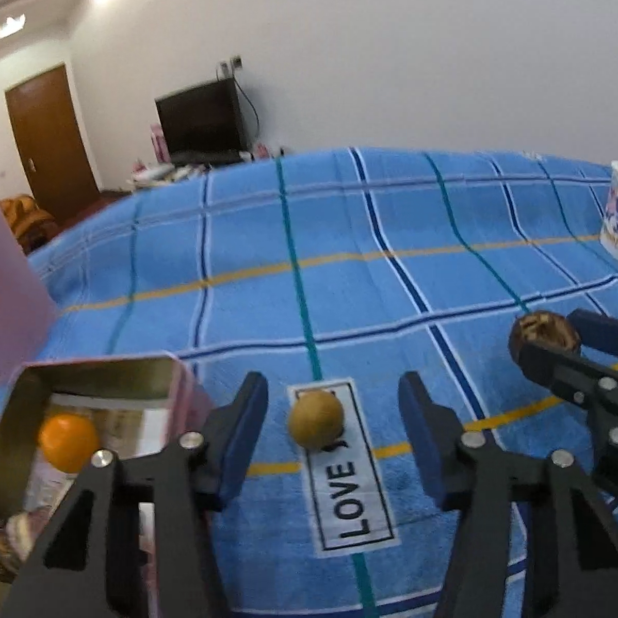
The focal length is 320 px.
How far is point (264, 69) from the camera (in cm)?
126.0
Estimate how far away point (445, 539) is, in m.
0.103
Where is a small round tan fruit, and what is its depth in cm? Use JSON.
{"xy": [316, 416], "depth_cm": 13.8}
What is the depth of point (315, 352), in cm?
19.2
